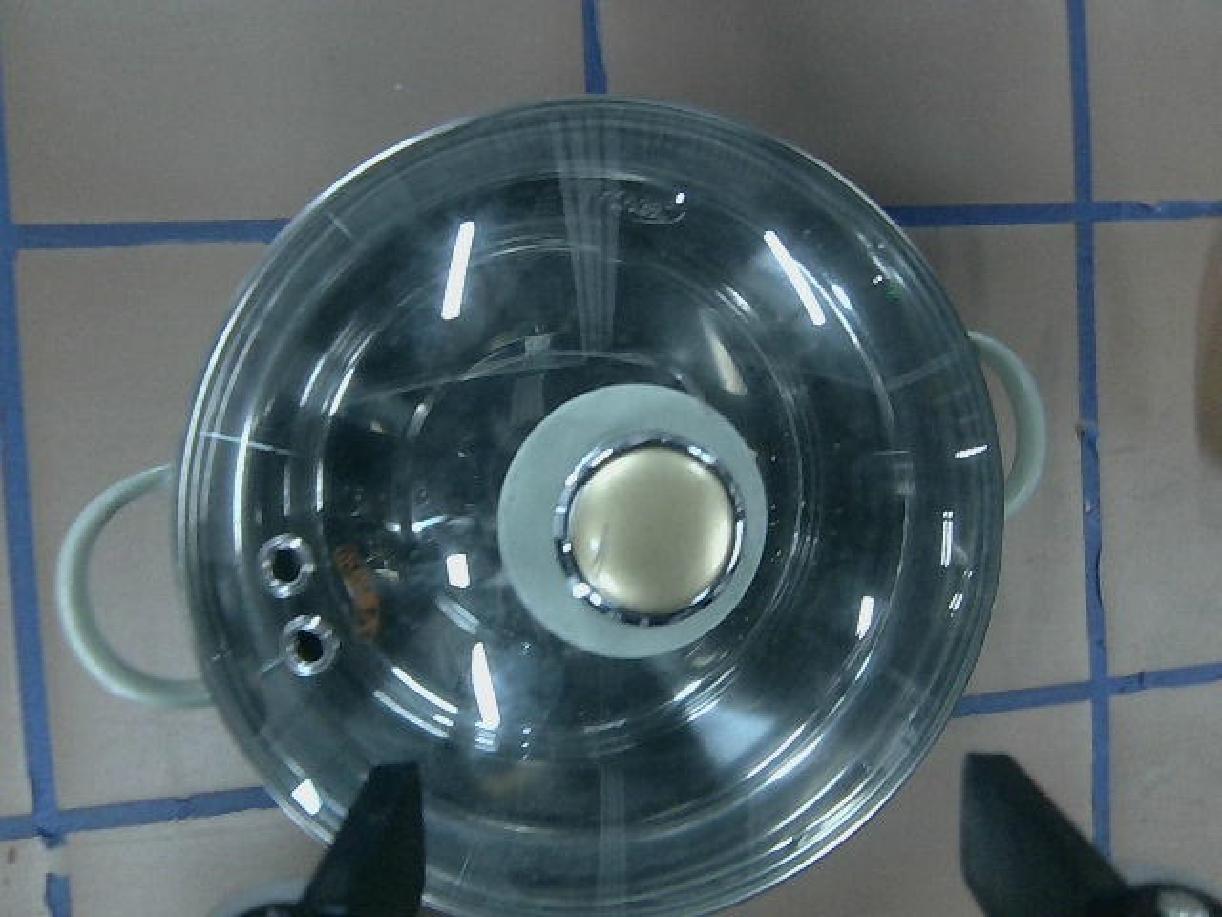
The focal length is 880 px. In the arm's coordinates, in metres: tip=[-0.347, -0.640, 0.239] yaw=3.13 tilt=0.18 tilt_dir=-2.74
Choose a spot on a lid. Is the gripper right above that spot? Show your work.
Lid: pixel (592, 486)
Spot straight below the gripper: (557, 573)
Gap right in the image ≈ -0.011 m (measured parallel to the ground, though from here the point appears right of the landing spot)
Gap up in the image ≈ 0.051 m
Image right, in the arm's axes = (cos(yaw), sin(yaw)) = (cos(3.13), sin(3.13)) = (-1.000, 0.012)
Image up, in the arm's axes = (-sin(yaw), cos(yaw)) = (-0.012, -1.000)
Move = gap right × image right + gap up × image up = -0.011 × (-1.000, 0.012) + 0.051 × (-0.012, -1.000) = (0.010, -0.051) m
Goal = tip + move = (-0.347, -0.640) + (0.010, -0.051) = (-0.337, -0.691) m
Distance to move = √(0.010² + (-0.051)²) = 0.052 m
Lined up (within 0.02 m)? 0.052 ≥ 0.02, so no
